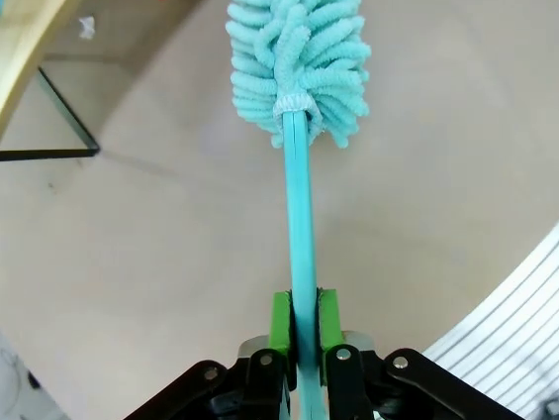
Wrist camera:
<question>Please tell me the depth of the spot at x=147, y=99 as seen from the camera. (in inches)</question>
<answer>Depth: 13.7 inches.</answer>
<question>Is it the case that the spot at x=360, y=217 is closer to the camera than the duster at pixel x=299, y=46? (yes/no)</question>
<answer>no</answer>
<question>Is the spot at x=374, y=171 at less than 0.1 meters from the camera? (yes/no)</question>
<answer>no</answer>
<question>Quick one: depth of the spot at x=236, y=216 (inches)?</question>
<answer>It's roughly 13.5 inches from the lens.</answer>
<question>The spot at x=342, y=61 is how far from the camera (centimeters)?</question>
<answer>It's about 13.4 centimeters away.</answer>
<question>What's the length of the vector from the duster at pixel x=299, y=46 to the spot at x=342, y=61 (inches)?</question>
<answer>Best guess: 0.8 inches.</answer>
